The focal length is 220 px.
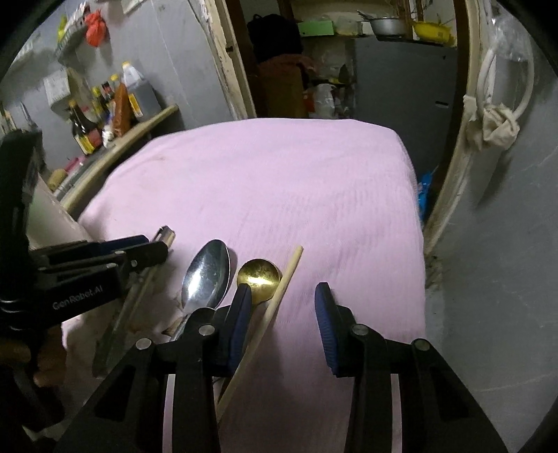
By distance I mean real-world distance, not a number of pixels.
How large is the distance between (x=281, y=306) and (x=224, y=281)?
0.040 meters

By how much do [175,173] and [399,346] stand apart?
0.890ft

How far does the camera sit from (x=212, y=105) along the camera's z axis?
1.855ft

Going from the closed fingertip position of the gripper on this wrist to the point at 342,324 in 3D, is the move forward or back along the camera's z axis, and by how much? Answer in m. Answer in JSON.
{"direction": "back", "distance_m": 0.045}

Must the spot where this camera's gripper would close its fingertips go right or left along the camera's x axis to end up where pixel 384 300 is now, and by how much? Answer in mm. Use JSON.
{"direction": "right", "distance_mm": 61}

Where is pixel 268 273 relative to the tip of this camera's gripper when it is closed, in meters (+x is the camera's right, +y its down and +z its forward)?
(-0.008, -0.012, 0.003)

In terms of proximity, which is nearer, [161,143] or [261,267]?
[261,267]

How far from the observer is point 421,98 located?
0.614 m

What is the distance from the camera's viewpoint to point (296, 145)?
225 mm

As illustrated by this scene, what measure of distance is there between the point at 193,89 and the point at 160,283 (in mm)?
655

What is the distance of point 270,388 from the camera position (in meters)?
0.094

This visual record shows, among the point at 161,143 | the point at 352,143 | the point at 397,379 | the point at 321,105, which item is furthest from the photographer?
the point at 321,105

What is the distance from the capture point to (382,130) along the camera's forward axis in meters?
0.231

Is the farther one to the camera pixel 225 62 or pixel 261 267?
pixel 225 62

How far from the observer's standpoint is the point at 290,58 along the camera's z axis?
1.098 meters

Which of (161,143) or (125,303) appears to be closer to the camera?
(125,303)

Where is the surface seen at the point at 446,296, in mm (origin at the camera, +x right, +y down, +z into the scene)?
(702, 258, 677)

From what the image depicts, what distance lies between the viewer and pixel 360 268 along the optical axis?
0.424 ft

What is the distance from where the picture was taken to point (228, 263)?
0.454 feet

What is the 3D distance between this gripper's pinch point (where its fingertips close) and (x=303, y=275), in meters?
0.018

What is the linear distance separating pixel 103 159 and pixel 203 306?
60.6 centimetres

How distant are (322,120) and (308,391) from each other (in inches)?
11.69

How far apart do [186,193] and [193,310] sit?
130 millimetres

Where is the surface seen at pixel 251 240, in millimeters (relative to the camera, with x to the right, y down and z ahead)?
(-21, 4, 156)

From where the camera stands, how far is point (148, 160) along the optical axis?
0.270 m

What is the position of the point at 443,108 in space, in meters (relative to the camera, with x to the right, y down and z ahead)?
(0.710, -0.554, 0.604)

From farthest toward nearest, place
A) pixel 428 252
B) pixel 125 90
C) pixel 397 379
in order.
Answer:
1. pixel 428 252
2. pixel 125 90
3. pixel 397 379
